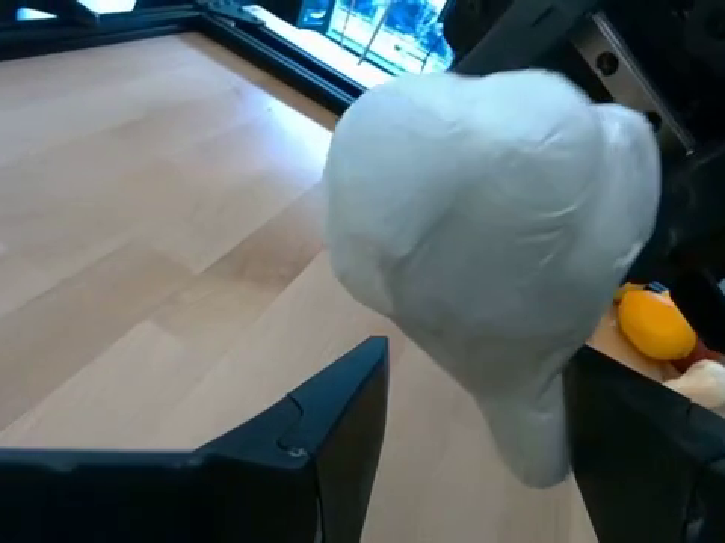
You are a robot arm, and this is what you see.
### camera to the surface at (5, 55) distance pls
Report lengths in cm.
It's 40.7 centimeters away.

### How far away from the viewer does the surface at (212, 150) sit? Report lengths in cm.
I'd say 42.9 centimeters.

### quick q: the surface at (290, 432) under 12 centimeters from the cam?
Yes

### distance from the surface at (444, 95) to the surface at (5, 55)? Report lengths in cm.
About 46.2 centimeters, straight-line.

### Less than 13 centimeters from the camera: is that where the surface at (228, 340) is?
No

### Is the gap between the camera and the surface at (256, 169) smaller than 20 centimeters?
No

### How far away from the viewer does the surface at (444, 95) sit? Report lengths in cm.
7.3 centimeters from the camera.

